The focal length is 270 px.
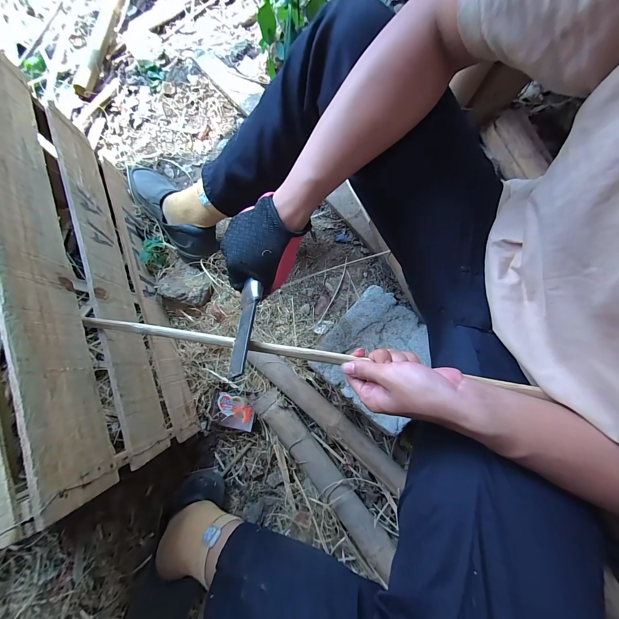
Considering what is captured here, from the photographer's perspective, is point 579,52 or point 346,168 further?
point 346,168

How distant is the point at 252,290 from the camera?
13.28 inches

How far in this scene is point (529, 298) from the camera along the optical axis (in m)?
0.293

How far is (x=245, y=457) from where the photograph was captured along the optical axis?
1.804ft

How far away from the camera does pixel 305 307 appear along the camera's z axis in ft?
1.949

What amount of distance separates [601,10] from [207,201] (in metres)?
0.501

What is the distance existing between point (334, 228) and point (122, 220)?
445mm

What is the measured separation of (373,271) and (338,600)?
0.520m

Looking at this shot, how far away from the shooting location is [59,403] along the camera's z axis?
268 mm

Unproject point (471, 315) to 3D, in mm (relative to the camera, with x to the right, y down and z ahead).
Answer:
(202, 7, 335)

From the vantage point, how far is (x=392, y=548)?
476 millimetres

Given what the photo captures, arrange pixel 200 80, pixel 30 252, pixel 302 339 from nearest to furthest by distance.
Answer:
pixel 30 252
pixel 302 339
pixel 200 80

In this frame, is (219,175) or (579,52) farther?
(219,175)

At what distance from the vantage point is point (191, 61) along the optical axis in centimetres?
71.1

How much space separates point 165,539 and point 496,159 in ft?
2.944

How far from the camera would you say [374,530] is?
0.476m

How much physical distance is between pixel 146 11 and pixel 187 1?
0.117 metres

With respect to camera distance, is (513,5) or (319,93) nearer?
(513,5)

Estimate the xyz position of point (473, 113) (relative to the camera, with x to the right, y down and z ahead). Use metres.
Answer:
(0.313, -0.373, 0.511)

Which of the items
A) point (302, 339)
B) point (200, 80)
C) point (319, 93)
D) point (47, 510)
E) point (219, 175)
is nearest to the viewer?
point (47, 510)

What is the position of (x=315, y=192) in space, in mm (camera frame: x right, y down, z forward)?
(7, -135, 310)

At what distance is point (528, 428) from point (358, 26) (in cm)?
45.4

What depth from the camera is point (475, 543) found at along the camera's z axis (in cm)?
22.8
